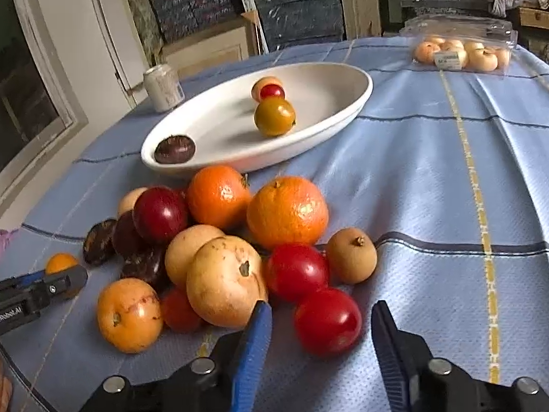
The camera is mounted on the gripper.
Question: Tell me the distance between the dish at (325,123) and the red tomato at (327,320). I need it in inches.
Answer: I'd say 5.9 in.

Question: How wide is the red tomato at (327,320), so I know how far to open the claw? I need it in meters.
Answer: Just about 0.029 m.

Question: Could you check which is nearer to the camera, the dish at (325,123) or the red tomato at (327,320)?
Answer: That's the red tomato.

